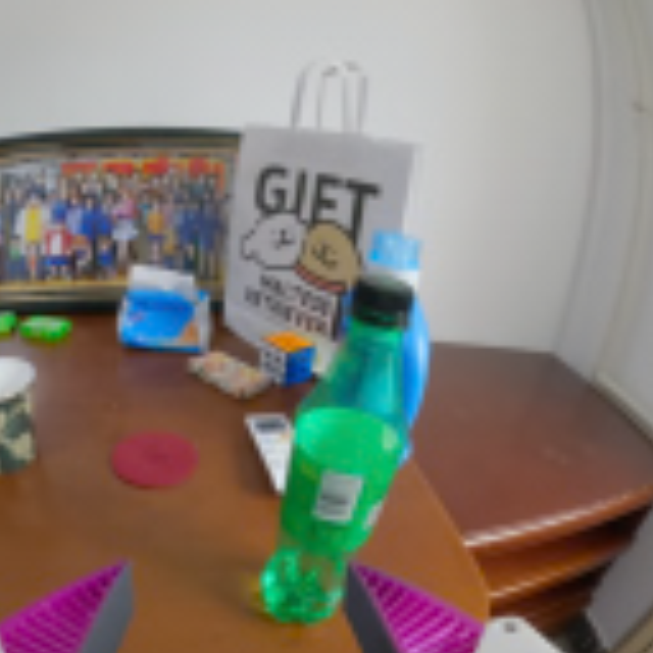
(1) Depth to the spot at (278, 140), please. Give it in meters. Just the number.
Solution: 0.630
(2) Distance of the spot at (543, 502) from the lens (meters)? Just the number.
Solution: 0.585
(3) nearer the camera? the spot at (517, 359) or the spot at (232, 79)
Solution: spot at (232, 79)
